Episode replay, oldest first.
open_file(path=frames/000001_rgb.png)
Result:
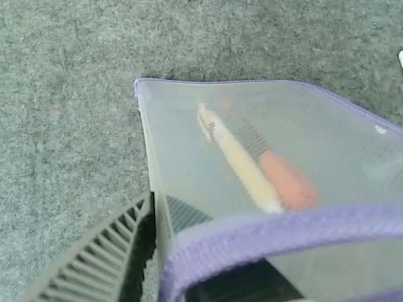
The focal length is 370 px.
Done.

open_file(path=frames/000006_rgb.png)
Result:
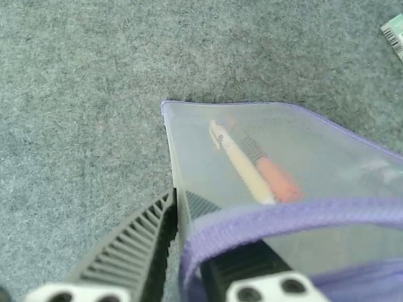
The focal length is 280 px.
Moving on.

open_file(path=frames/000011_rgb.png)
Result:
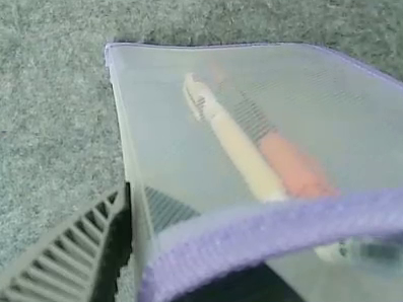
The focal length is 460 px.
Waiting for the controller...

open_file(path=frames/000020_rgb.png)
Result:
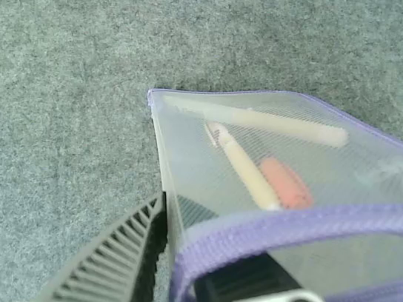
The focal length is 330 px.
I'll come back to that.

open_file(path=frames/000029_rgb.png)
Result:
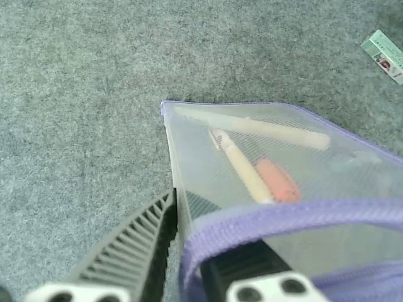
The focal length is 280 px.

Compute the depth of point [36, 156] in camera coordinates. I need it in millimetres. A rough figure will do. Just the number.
271
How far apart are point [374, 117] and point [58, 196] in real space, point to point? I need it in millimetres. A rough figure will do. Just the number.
324
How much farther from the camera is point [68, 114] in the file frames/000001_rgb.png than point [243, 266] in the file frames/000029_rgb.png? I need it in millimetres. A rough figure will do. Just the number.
188
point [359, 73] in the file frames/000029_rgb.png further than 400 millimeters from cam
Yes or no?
no
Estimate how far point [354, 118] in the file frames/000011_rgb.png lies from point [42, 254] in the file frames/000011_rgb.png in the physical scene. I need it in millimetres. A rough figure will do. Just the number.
204
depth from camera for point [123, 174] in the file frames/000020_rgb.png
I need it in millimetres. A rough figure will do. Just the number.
275
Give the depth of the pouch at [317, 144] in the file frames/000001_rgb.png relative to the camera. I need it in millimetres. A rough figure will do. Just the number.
243
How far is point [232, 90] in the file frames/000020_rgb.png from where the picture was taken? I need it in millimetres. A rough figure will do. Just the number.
287
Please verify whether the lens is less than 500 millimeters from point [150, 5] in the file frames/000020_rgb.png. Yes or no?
yes
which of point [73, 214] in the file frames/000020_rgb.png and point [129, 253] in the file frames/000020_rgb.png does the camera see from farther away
point [73, 214] in the file frames/000020_rgb.png
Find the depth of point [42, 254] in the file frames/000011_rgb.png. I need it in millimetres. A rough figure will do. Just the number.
99
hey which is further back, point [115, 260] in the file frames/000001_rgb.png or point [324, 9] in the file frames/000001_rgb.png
point [324, 9] in the file frames/000001_rgb.png
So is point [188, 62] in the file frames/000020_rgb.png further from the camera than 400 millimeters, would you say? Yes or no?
no
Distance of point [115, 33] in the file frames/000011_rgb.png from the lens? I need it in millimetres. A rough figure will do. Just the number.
276
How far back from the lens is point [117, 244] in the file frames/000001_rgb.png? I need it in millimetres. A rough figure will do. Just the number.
103
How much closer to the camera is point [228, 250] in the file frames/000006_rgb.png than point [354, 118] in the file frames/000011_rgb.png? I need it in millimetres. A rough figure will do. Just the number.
172
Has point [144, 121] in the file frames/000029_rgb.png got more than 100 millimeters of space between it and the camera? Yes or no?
yes
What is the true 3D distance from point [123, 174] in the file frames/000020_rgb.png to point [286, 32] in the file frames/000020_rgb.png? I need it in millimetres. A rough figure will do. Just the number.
186
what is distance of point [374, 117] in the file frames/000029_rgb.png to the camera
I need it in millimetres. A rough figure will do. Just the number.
294
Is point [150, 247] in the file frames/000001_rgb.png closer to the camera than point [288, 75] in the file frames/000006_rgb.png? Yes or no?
yes
